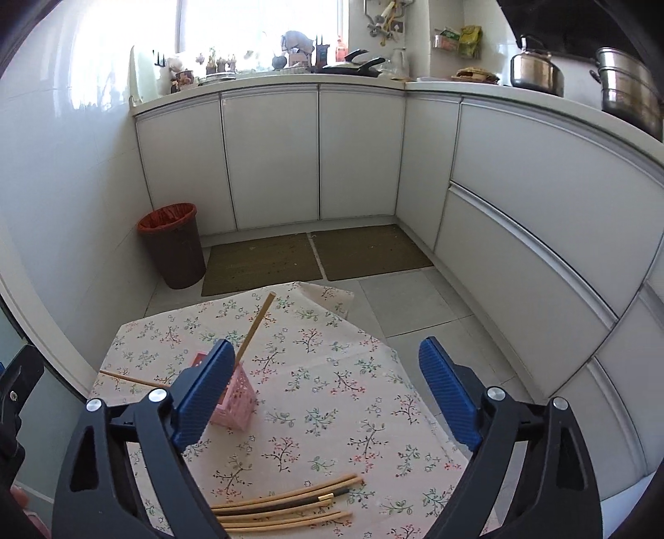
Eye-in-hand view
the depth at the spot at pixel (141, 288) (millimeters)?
833 mm from the camera.

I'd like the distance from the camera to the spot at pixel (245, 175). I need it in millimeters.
It's 1019 mm away.

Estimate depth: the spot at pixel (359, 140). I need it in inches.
Its depth is about 40.5 in.

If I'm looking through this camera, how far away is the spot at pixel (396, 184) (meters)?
Around 1.202 m.

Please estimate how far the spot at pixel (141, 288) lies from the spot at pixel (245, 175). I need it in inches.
It's about 25.7 in.

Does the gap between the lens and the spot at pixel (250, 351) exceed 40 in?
No.

